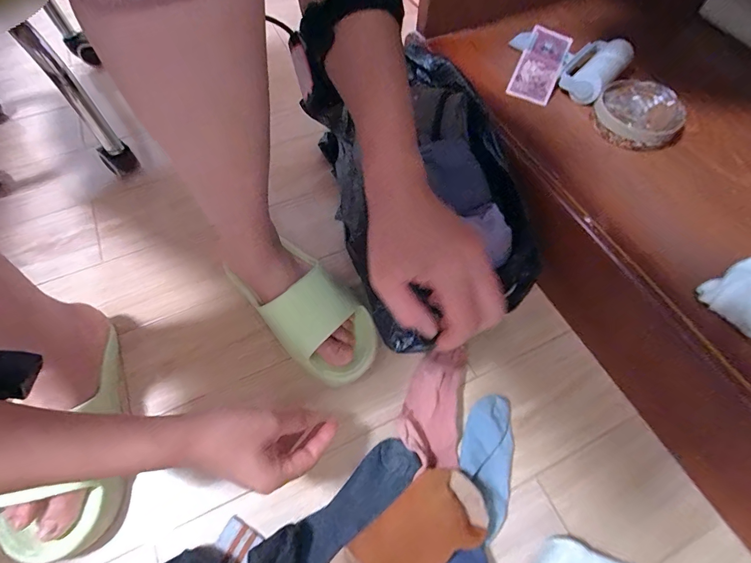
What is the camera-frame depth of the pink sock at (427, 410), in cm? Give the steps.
Opposite edges: (433, 351), (422, 471)
Actual size parallel to the image plane ≈ 14.4 cm
Size in the image = √((433 - 422)² + (471 - 351)²) = 121 px
Focal length ≈ 380 px
Depth = focal length × actual size / size in the image = 380 × 14.4 / 121 = 45.2 cm
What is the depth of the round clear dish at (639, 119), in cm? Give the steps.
Opposite edges: (592, 114), (686, 114)
Actual size parallel to the image plane ≈ 12.2 cm
Size in the image = 686 - 592 = 94 px
Depth = focal length × actual size / size in the image = 380 × 12.2 / 94 = 49.3 cm
